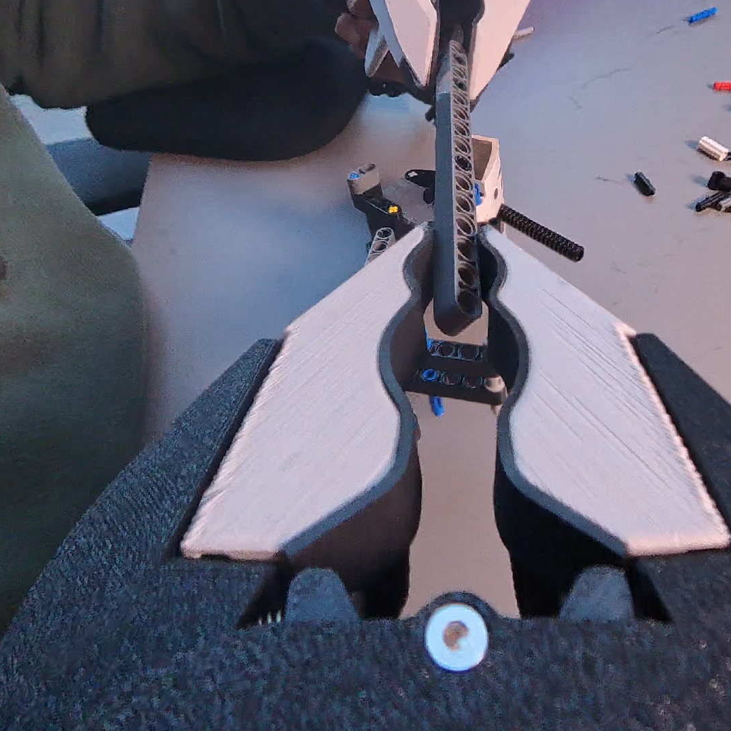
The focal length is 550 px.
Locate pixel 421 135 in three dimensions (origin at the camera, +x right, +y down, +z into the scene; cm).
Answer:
(3.8, -14.6, 32.8)

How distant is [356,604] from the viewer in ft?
0.670

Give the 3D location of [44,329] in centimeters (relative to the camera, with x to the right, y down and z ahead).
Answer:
(-11.7, -1.7, 23.4)

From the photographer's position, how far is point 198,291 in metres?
0.297

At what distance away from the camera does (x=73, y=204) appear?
28.4 centimetres

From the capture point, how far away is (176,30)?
33.2 centimetres

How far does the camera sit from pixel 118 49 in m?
0.342

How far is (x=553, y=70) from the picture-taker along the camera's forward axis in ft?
1.105

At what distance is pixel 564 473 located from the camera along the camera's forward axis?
7.1 cm

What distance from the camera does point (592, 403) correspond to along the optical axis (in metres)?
0.079

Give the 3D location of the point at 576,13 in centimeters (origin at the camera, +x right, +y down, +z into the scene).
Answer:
(16.4, -27.2, 36.7)

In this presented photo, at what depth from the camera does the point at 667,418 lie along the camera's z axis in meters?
0.075
